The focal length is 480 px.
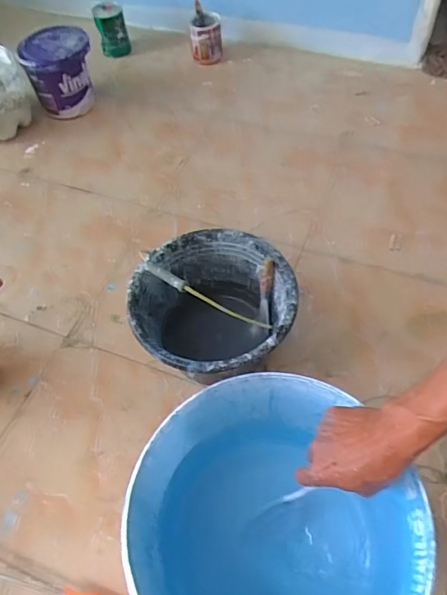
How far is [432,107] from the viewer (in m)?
1.391

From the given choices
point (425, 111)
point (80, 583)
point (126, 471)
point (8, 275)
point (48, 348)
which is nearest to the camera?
point (80, 583)

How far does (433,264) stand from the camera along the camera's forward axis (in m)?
1.060

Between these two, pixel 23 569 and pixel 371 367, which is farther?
pixel 371 367

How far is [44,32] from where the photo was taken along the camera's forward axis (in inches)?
53.18

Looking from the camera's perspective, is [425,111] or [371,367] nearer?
[371,367]

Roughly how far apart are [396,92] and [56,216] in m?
1.051

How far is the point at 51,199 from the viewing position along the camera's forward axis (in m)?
1.250

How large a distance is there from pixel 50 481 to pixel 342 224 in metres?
0.843

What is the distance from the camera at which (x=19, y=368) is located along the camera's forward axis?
97.9 centimetres

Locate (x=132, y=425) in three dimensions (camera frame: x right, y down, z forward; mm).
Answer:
(-171, 241, 897)

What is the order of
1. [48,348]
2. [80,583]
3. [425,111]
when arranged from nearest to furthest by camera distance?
[80,583], [48,348], [425,111]

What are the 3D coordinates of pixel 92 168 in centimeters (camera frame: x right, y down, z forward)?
(-36.1, -35.7, 131.2)

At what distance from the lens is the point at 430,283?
3.409 ft

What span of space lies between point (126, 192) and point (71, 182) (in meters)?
0.177

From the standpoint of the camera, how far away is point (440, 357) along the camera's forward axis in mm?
948

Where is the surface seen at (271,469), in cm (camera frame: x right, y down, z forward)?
(7.2, 25.6, 70.7)

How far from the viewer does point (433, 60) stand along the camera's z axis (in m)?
1.463

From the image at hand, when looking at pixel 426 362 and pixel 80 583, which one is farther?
pixel 426 362

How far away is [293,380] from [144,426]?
44.3cm

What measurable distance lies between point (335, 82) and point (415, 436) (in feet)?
4.346

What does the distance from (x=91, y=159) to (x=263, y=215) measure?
0.522 metres

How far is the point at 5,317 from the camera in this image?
1.052 m
